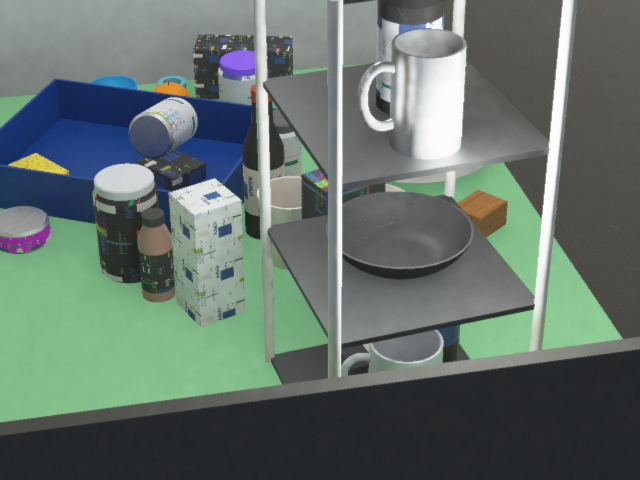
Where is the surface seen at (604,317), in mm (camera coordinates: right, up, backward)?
(381, -104, -1820)

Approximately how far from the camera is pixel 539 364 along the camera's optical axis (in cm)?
137.1

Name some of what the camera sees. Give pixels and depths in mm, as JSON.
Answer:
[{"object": "box", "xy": [208, 251], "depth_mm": 1751}, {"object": "can", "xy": [23, 229], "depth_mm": 1951}]

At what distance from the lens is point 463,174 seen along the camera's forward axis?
211.5 centimetres

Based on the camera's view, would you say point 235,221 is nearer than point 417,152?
No

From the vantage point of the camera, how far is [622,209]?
3389mm

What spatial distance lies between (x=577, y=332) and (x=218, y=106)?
73.9 centimetres

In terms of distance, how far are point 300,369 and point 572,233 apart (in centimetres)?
171.1

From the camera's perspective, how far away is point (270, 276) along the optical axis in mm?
1670

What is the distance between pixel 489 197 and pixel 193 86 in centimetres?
67.0

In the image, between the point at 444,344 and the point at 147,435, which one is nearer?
the point at 147,435

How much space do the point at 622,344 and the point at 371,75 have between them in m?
0.378

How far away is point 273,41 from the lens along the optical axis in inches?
93.04

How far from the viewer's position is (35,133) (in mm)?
2241

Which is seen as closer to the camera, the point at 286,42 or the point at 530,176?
the point at 286,42

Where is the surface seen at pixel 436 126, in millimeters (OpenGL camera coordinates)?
(116, 113, -1355)

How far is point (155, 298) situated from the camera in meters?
1.851

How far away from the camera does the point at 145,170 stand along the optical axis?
6.117 feet
